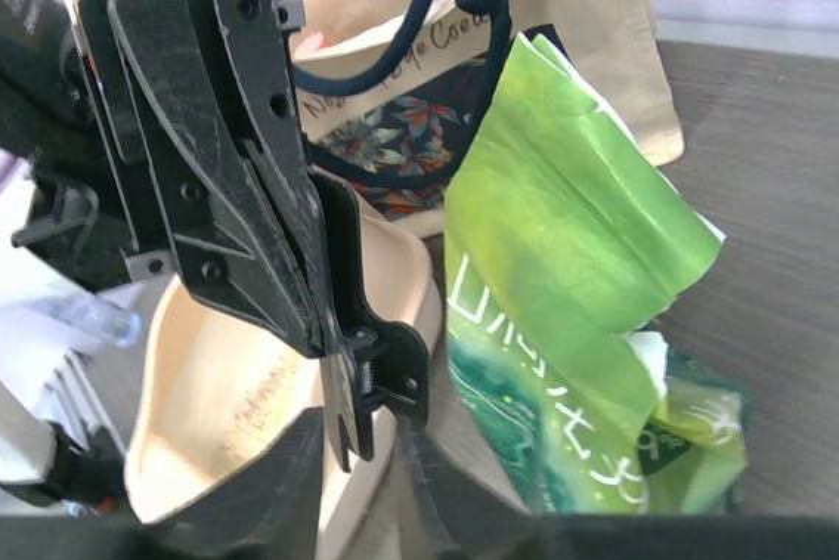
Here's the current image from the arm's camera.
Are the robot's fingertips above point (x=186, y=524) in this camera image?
yes
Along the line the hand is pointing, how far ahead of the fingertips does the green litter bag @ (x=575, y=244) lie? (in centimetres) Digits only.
13
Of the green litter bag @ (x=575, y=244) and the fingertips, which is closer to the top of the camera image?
the green litter bag @ (x=575, y=244)
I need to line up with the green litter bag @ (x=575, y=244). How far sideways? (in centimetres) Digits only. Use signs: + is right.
10
